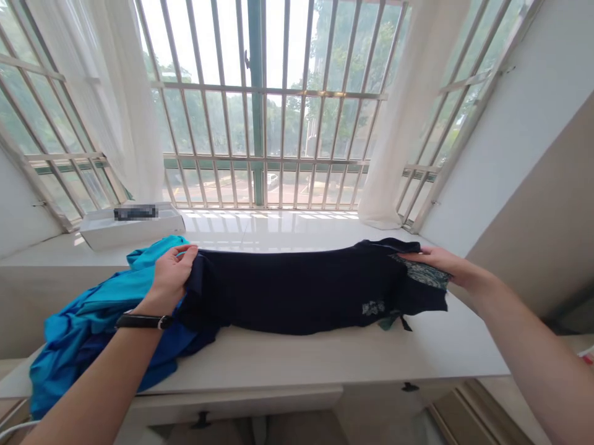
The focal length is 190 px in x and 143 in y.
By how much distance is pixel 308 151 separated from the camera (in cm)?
112.3

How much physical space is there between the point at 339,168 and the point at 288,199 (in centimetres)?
40.9

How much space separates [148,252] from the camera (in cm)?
47.3

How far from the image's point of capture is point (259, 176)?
122.2 centimetres

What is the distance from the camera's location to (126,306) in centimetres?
33.0

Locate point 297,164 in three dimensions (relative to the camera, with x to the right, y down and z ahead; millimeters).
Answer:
(0, -466, 1156)

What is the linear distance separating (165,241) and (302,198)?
3.017 ft

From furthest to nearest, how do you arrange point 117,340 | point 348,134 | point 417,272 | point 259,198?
1. point 259,198
2. point 348,134
3. point 417,272
4. point 117,340

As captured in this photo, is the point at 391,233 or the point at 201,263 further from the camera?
the point at 391,233

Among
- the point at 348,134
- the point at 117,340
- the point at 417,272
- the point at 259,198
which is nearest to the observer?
the point at 117,340

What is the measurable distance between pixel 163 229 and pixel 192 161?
0.55 meters

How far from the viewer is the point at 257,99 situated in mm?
967

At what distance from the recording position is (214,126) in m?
1.01

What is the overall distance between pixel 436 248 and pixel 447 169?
0.72m

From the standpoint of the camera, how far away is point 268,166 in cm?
116.2

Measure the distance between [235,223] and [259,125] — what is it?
0.84m

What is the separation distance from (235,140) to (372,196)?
90.9 cm

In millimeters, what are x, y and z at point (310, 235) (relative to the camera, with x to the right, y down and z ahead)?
(99, 129, 1403)

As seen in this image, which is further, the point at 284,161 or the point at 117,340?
the point at 284,161

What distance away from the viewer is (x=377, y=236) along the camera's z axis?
1164 mm

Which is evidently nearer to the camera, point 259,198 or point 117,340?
point 117,340

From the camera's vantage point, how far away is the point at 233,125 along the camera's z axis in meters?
1.03

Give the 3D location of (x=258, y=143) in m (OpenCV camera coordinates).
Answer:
(-0.229, -0.616, 1.112)
